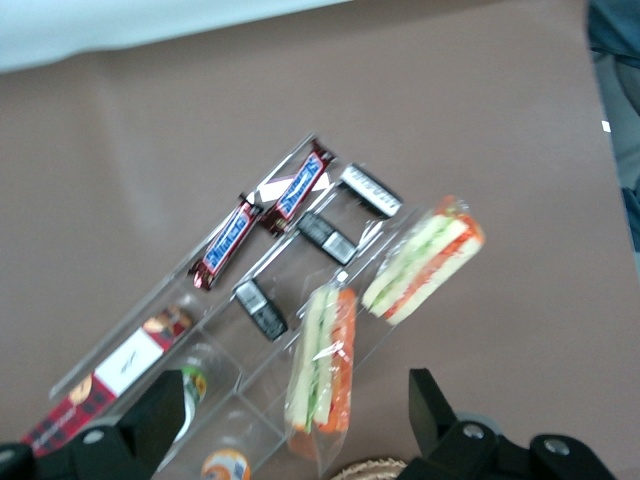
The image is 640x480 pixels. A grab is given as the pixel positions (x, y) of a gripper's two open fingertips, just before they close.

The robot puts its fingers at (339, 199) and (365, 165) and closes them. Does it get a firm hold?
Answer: Yes

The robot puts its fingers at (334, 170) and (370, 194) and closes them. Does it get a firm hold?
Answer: No

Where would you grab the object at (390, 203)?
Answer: [[354, 211], [380, 176]]

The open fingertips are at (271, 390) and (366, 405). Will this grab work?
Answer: Yes

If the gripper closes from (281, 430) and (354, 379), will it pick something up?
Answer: No

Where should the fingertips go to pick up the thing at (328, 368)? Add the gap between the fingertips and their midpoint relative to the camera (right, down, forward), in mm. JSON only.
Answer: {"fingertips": [[285, 383], [360, 409]], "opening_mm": 71, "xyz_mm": [-1, 141, 346]}

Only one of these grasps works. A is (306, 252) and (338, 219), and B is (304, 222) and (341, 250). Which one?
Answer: A

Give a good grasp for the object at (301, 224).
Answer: [[311, 255], [339, 221]]

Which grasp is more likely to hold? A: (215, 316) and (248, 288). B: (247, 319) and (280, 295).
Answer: B

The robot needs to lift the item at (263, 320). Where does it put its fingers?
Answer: [[245, 319], [280, 292]]

